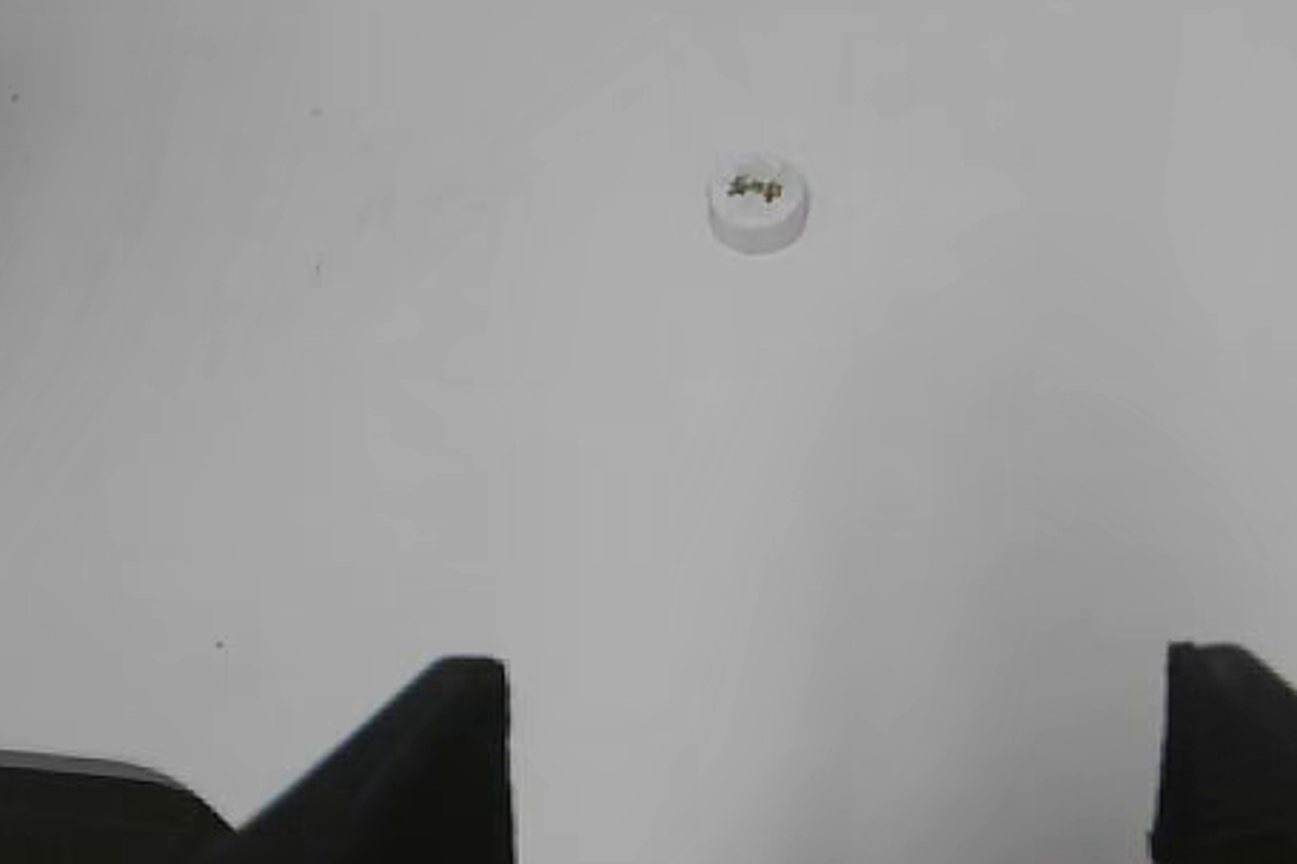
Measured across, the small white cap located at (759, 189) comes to 30 millimetres.
